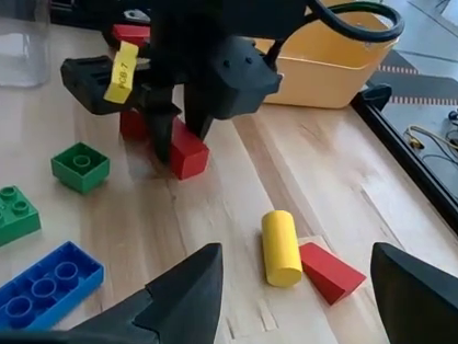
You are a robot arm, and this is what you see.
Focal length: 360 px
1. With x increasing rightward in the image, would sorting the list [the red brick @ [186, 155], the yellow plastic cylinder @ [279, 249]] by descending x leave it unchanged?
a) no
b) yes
a) no
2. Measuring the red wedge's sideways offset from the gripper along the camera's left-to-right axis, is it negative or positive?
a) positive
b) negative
a) positive
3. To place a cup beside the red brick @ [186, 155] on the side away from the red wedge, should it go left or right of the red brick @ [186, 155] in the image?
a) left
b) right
a) left
